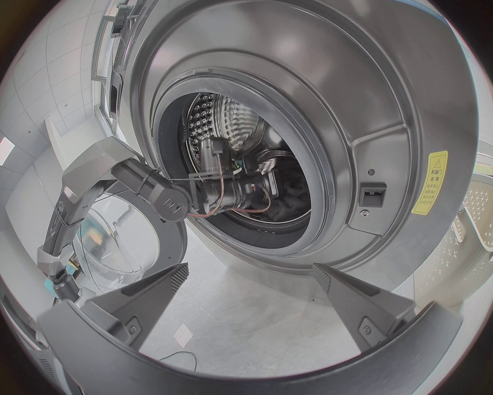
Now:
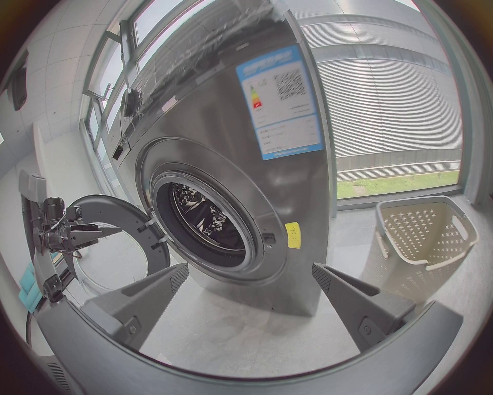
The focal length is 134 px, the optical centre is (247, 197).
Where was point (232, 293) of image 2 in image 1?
[263, 278]
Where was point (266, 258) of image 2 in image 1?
[344, 236]
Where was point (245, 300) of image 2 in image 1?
[278, 286]
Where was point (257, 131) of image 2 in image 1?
out of view
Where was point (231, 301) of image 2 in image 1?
[260, 284]
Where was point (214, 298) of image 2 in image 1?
[240, 279]
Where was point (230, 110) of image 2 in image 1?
out of view
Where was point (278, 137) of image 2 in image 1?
out of view
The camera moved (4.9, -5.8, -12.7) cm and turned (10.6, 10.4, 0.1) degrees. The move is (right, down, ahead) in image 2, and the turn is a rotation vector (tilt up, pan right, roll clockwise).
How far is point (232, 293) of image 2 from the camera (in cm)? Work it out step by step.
Match in image 1: (263, 278)
Lens distortion: too large to triangulate
Depth by eye ≈ 49.3 cm
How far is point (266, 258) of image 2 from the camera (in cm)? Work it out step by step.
Match in image 1: (344, 236)
Lens distortion: too large to triangulate
Depth by eye ≈ 26.7 cm
